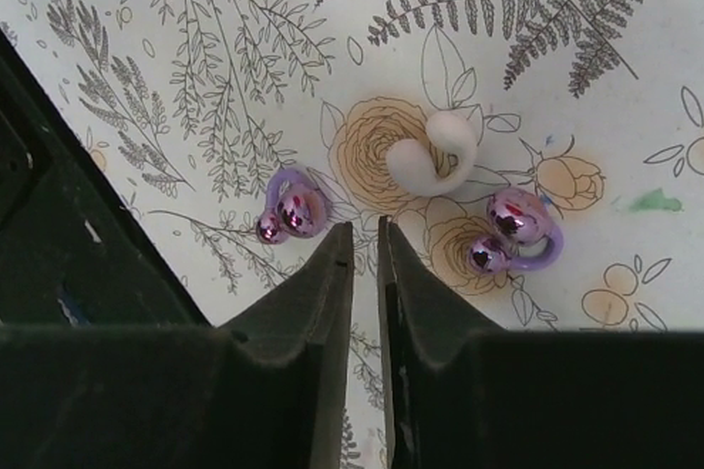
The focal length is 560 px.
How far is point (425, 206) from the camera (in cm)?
18.2
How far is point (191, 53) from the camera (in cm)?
20.9
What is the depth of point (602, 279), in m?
0.16
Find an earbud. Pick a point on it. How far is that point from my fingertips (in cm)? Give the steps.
Where the fingertips would meet: pixel (365, 236), depth ≈ 14.9 cm
Earbud: pixel (408, 161), depth ≈ 17.2 cm
Ahead = object depth - fingertip depth = 17.2 - 14.9 = 2.3 cm
Right of the fingertips ≈ 1.3 cm
Down from the fingertips ≈ -2.0 cm
Total distance = √(ahead² + right² + down²) = √(2.3² + 1.3² + (-2.0)²) = 3.3 cm
